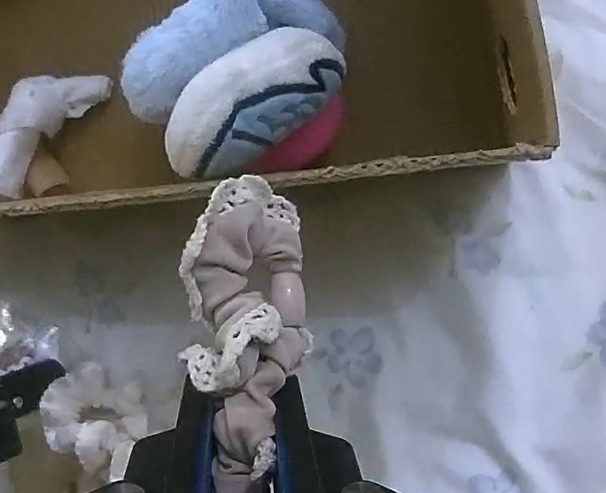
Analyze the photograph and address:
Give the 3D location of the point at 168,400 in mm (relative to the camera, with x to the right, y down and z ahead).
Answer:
(-55, 64, 214)

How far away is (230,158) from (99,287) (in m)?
0.114

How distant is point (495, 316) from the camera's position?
187mm

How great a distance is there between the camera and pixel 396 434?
7.29 inches

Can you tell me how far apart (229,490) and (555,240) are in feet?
0.490

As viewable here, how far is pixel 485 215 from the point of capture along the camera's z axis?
0.199m

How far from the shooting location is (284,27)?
6.34 inches

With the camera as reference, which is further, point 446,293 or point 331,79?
point 446,293

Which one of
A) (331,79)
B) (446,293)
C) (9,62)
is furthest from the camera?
(9,62)

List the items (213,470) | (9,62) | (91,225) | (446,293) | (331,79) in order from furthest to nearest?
(9,62)
(91,225)
(446,293)
(331,79)
(213,470)

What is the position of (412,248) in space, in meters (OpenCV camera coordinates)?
(0.042, 0.001, 0.204)

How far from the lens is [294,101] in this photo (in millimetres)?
162

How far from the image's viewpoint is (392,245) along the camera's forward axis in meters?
0.207

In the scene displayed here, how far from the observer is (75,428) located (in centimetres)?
19.1

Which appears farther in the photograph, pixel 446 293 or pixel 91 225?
pixel 91 225

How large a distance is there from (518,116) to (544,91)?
0.039 m

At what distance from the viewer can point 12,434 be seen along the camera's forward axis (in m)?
0.164

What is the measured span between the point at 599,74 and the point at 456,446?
0.514 ft

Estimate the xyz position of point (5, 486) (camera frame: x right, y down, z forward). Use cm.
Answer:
(-14.4, 12.0, 22.2)

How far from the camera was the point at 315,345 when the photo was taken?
0.670 ft

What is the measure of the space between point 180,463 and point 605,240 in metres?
0.167

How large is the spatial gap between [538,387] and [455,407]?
0.099 feet

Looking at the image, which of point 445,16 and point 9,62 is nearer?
point 445,16
